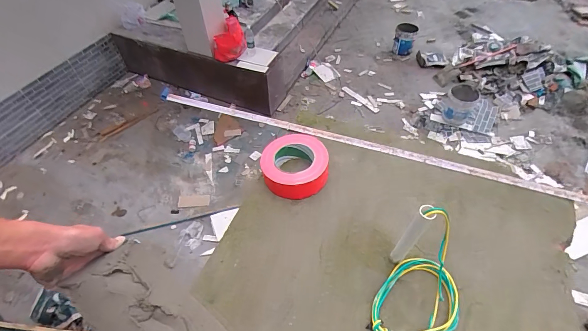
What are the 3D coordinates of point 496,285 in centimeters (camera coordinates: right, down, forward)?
(32.6, 19.2, 52.0)

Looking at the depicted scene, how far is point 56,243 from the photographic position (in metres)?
0.458

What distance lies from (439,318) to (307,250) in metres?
0.220

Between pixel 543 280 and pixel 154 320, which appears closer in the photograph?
pixel 154 320

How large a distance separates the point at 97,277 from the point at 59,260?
5.7cm

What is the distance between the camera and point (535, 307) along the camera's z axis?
19.49 inches

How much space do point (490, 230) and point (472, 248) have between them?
0.176 feet

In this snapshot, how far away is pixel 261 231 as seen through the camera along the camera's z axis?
1.906 ft

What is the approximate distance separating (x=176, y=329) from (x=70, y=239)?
7.96 inches

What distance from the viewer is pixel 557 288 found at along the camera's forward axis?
0.514 meters

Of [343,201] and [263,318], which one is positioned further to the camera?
[343,201]

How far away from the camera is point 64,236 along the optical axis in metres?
0.465

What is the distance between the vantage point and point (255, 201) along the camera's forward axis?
0.615 m

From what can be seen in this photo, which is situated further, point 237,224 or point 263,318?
point 237,224

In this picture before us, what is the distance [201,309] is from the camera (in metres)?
0.492

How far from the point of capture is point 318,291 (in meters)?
0.511

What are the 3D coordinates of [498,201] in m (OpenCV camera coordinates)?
(0.385, 0.068, 0.609)

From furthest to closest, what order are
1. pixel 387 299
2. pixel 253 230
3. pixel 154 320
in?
pixel 253 230, pixel 387 299, pixel 154 320

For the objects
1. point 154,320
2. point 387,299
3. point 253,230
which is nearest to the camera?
point 154,320

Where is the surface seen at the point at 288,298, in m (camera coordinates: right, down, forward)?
(-0.009, 0.209, 0.508)

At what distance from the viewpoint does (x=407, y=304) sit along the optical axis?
50.3cm

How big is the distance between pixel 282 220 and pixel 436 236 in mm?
268

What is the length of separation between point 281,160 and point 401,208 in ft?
0.836
